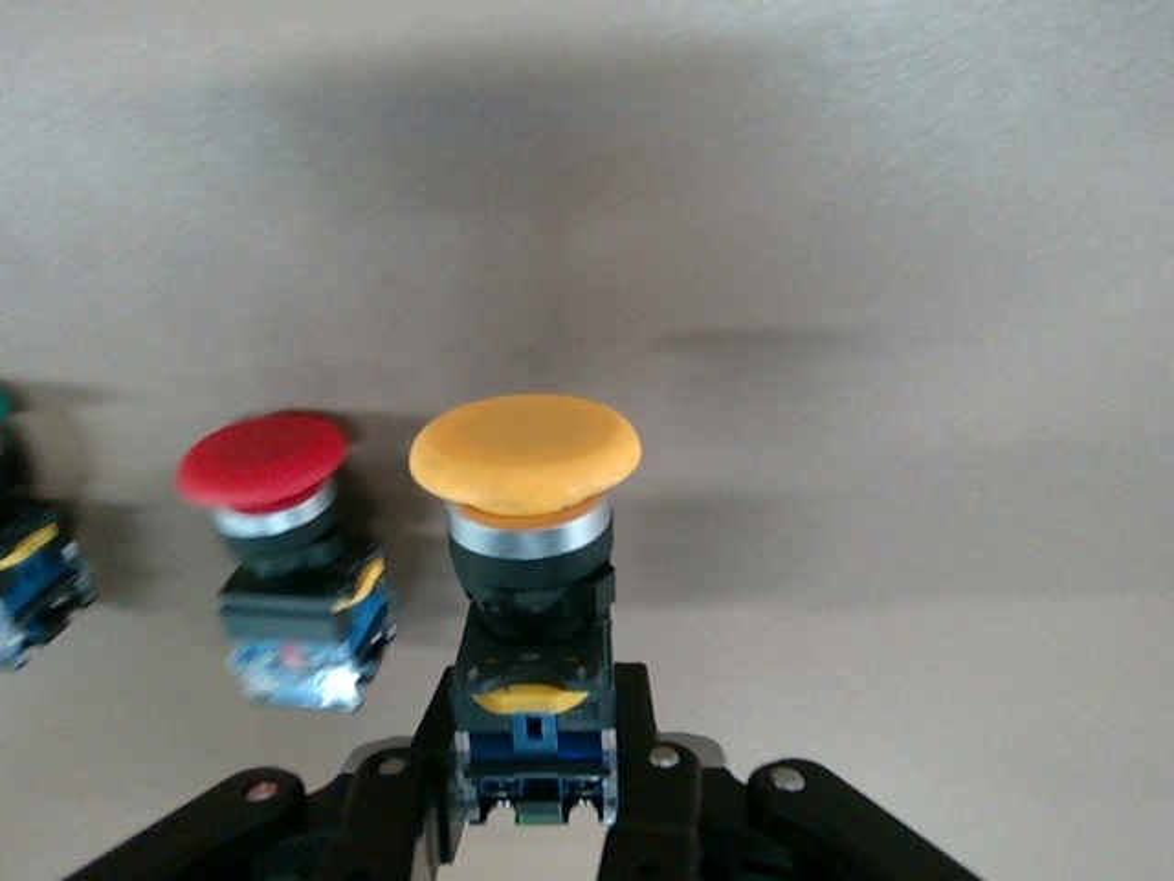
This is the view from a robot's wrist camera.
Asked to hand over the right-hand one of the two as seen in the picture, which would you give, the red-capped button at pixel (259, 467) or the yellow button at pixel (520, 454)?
the yellow button
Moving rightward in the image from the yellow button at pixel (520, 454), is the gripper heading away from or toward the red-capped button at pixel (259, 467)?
away from
